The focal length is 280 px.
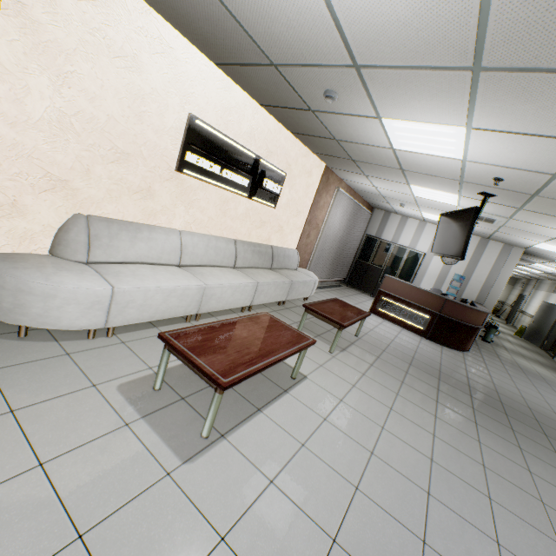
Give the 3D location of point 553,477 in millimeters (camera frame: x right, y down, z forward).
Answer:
(3161, 2285, 3186)

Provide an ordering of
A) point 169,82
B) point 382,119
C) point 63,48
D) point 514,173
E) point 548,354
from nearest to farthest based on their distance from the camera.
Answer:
point 63,48
point 169,82
point 382,119
point 514,173
point 548,354

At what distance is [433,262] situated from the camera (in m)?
10.2

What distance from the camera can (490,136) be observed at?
9.92ft

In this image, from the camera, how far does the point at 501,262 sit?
9.15m

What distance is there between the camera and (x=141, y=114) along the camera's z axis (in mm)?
3143

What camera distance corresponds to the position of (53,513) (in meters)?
1.40

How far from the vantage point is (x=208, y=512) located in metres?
1.65

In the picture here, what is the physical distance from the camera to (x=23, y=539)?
50.4 inches

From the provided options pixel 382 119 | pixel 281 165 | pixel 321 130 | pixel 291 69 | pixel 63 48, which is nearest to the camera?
pixel 63 48

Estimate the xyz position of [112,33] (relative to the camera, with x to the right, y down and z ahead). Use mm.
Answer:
(-1591, -2350, 2672)

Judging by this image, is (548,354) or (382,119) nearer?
(382,119)

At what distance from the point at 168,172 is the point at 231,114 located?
1.35 m

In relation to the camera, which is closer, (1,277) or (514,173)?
(1,277)

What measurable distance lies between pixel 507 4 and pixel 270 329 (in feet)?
9.85

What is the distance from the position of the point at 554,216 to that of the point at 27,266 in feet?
24.6

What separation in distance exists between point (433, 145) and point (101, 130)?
401 cm

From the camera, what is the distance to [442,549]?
6.27 ft

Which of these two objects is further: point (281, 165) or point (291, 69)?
point (281, 165)

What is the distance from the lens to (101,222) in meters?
3.08

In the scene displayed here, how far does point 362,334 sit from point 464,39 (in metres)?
4.96

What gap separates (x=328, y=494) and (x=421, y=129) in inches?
153

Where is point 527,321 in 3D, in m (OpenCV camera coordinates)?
(14.19, 2.49, 15.79)
